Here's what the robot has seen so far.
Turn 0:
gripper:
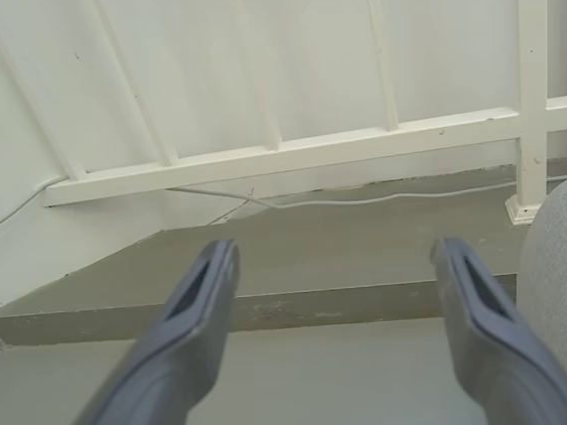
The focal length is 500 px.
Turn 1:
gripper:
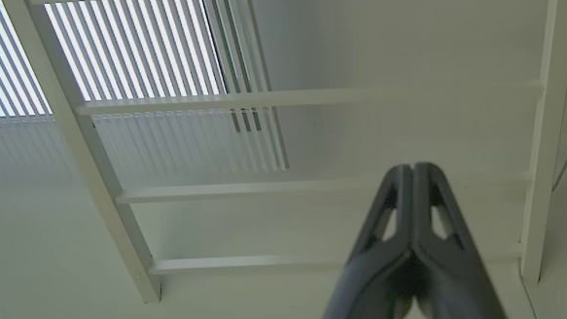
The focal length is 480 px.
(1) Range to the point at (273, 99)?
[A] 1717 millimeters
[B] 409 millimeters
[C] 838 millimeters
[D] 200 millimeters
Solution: [C] 838 millimeters
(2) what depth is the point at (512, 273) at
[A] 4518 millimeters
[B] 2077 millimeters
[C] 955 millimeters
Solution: [C] 955 millimeters
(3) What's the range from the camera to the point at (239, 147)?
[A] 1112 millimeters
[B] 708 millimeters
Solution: [A] 1112 millimeters
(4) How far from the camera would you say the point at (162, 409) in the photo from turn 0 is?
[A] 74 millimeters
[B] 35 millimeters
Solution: [A] 74 millimeters
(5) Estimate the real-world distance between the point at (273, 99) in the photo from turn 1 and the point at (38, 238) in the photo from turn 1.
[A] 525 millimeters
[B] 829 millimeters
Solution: [B] 829 millimeters
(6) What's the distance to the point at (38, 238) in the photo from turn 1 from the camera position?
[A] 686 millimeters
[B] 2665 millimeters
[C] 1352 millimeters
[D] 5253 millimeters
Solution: [C] 1352 millimeters
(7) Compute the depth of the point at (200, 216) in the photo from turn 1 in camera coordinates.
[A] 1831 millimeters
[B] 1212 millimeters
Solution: [B] 1212 millimeters
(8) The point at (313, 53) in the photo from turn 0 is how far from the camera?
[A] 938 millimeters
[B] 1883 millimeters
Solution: [A] 938 millimeters
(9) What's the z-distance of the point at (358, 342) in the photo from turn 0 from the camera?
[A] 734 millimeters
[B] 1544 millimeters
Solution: [A] 734 millimeters
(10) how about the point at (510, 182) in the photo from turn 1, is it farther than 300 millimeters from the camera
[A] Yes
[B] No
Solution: [A] Yes
